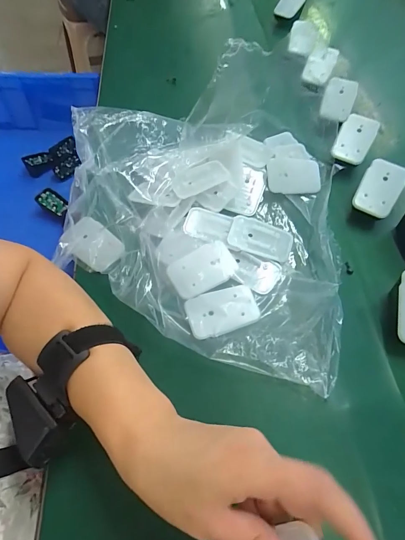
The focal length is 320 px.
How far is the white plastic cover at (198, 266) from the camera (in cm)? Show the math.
Opposite edges: (173, 286), (230, 253)
Actual size ~ 6.8 cm
Size in the image = sqrt((230 - 173)**2 + (286 - 253)**2) = 66 px
Depth = focal length * actual size / size in the image = 320 * 6.8 / 66 = 33.0 cm
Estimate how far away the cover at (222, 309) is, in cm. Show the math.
Opposite edges: (188, 322), (255, 300)
Actual size ~ 6.8 cm
Size in the image = sqrt((255 - 188)**2 + (322 - 300)**2) = 71 px
Depth = focal length * actual size / size in the image = 320 * 6.8 / 71 = 30.6 cm
